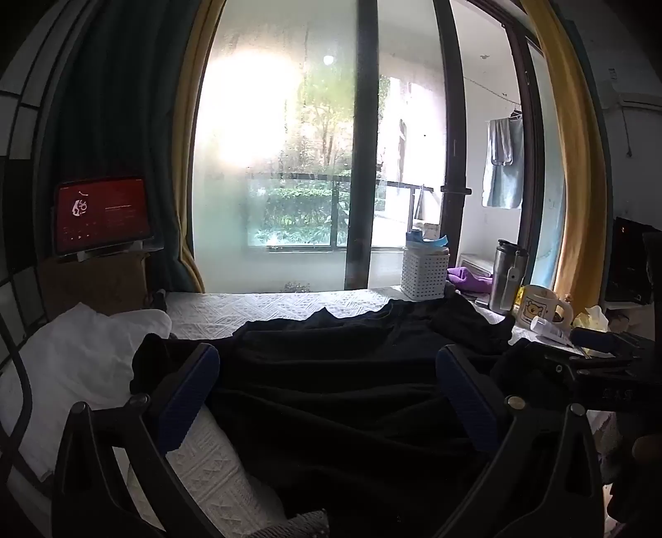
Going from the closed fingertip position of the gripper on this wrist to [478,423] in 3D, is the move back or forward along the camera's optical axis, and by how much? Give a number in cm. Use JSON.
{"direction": "back", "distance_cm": 6.6}

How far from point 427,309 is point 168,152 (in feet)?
2.11

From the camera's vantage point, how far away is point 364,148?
2.108 feet

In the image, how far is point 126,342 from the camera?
289 mm

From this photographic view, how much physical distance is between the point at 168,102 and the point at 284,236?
456 mm

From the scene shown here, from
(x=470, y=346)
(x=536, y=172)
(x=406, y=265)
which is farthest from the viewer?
(x=536, y=172)

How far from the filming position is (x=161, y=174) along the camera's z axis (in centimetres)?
41.9

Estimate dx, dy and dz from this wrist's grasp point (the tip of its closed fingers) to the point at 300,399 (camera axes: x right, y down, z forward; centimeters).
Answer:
(-3.2, 10.7, 13.5)

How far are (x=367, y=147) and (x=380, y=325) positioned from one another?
0.48 meters

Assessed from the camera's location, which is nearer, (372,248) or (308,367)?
(308,367)

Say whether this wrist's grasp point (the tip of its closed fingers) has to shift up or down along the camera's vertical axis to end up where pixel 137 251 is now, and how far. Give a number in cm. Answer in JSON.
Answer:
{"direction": "up", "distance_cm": 8.0}

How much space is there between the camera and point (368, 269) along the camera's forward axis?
0.76m

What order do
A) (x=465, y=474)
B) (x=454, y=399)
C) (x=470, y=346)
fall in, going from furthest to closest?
(x=470, y=346) → (x=465, y=474) → (x=454, y=399)

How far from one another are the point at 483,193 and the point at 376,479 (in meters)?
2.16

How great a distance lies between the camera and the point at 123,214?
16.05 inches

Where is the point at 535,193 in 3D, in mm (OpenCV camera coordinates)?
(952, -374, 844)

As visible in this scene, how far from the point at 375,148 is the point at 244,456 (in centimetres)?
72.8

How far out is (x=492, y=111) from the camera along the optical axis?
57.16 inches

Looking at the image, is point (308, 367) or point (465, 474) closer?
point (465, 474)

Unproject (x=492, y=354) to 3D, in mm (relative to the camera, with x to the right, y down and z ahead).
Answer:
(271, 132, 343)

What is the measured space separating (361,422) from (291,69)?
2.504 ft

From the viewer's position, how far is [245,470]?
178 mm

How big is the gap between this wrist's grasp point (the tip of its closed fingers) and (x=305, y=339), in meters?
0.26

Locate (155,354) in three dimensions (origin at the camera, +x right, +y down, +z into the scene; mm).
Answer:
(-206, 95, 242)

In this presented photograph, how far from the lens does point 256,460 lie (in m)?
0.18

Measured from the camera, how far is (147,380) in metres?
0.22

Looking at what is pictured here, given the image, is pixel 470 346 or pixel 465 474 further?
pixel 470 346
